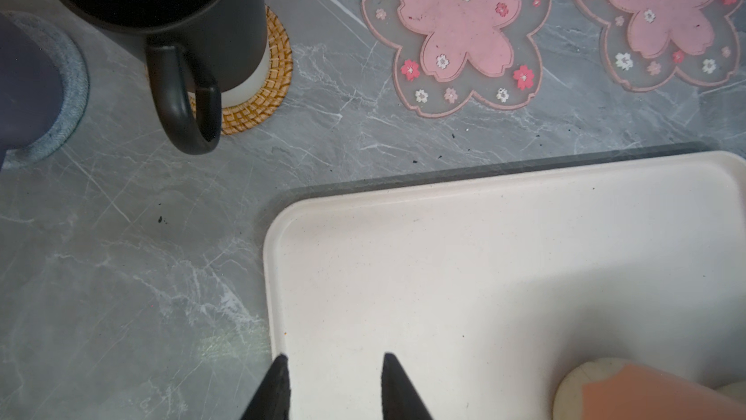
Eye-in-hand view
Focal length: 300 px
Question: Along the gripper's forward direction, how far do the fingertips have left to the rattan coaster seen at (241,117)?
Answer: 6.4 inches

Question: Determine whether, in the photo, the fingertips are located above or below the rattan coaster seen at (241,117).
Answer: below

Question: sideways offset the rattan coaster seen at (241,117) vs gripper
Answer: 2.6 inches to the left

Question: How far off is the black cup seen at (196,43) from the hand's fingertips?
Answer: 5.4 inches

